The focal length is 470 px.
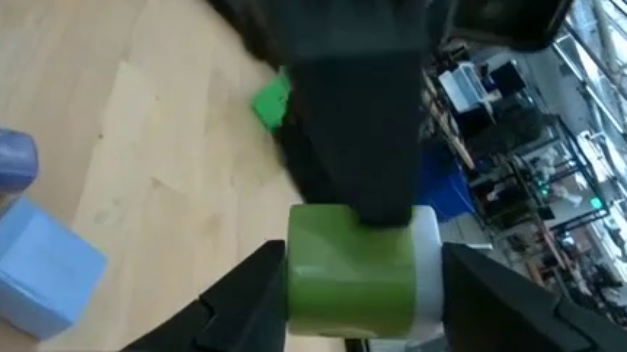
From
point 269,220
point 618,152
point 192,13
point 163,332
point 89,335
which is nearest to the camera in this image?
point 163,332

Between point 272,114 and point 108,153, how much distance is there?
25.2cm

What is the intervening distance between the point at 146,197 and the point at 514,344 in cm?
30.7

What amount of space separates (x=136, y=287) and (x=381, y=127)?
250 mm

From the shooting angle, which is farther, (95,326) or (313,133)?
(95,326)

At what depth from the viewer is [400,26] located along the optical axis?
92 mm

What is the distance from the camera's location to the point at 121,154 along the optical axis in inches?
13.20

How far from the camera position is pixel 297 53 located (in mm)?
91

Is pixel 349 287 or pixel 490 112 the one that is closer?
pixel 349 287

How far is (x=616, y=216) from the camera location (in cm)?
455.2

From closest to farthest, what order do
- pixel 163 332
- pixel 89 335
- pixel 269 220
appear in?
pixel 163 332 < pixel 89 335 < pixel 269 220

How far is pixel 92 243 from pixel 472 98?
2798mm

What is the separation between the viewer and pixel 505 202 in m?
4.964

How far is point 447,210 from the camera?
3432 mm

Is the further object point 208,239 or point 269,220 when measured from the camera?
point 269,220

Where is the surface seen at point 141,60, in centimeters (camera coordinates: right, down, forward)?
(-14.9, -10.0, 40.8)

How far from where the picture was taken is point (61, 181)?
28.3 cm

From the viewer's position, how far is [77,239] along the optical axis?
0.795 feet

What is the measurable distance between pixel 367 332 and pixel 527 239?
17.360ft

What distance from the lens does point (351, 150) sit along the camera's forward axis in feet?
0.297

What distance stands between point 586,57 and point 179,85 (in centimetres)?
533.2

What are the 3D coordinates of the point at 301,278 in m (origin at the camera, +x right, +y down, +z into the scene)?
(-0.002, 0.021, 0.096)

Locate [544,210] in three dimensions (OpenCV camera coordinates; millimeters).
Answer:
(2377, 352, 4807)
